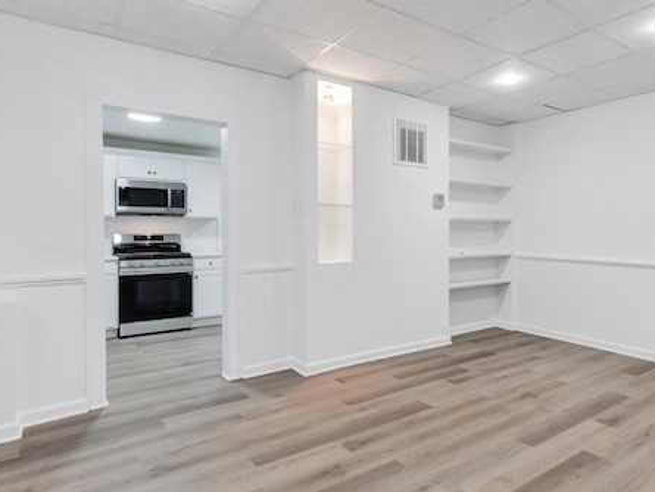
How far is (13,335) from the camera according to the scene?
292 cm

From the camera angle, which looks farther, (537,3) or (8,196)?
(8,196)

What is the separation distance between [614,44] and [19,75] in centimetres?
423

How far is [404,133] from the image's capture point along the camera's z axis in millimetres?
4423

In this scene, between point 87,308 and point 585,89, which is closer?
point 87,308

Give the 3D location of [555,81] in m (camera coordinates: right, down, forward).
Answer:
(2.18, -1.57, 3.84)

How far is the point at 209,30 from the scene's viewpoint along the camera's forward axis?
3.16 meters

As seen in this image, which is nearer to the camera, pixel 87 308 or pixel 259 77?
pixel 87 308

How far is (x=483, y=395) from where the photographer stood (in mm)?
3262

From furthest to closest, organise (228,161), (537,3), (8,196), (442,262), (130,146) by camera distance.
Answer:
(130,146) > (442,262) > (228,161) > (8,196) > (537,3)

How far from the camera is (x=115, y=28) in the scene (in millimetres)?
3225

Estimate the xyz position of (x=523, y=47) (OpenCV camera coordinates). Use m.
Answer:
(1.54, -1.55, 3.18)

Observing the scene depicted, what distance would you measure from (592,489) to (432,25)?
2.96m

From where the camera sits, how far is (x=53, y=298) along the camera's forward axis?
3242mm

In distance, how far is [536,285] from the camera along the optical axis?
5.14 metres

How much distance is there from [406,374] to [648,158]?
3.27 meters

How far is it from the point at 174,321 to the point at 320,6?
4.45 metres

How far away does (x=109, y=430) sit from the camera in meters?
3.00

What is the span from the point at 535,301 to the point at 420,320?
1.71 meters

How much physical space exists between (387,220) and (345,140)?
0.90m

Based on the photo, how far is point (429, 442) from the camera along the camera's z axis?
2.59 meters

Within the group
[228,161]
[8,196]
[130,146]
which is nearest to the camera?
[8,196]

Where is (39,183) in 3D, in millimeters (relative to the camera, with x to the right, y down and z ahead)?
(-1929, -427, 3198)
